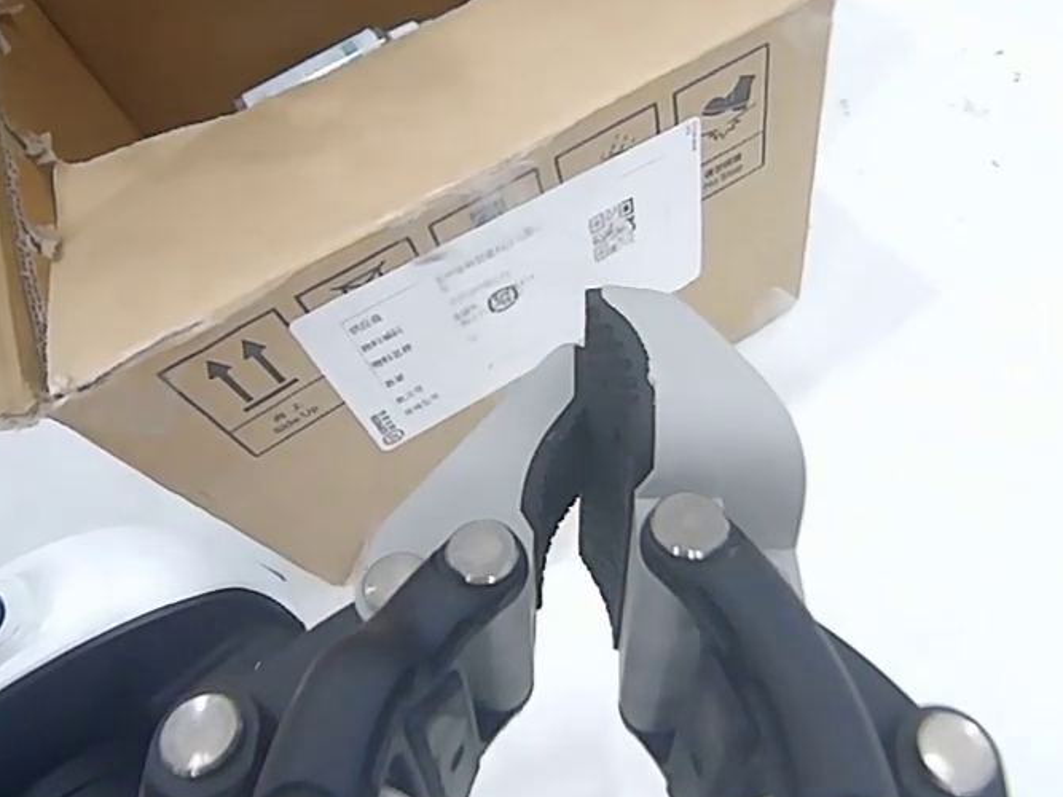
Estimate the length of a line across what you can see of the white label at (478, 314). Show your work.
Actual size ≈ 12.8 cm
Endpoints: (335, 388), (700, 202)
Size in pixels = √((700 − 335)² + (388 − 202)²) = 410 px
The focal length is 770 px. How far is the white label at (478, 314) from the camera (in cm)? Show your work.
Distance = focal length × actual size / size in pixels = 770 × 12.8 / 410 = 24.0 cm
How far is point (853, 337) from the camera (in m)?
0.334
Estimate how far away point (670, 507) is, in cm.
8.6
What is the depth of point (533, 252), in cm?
22.7
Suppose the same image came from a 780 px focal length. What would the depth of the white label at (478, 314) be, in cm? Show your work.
Distance = focal length × actual size / size in pixels = 780 × 12.8 / 410 = 24.4 cm
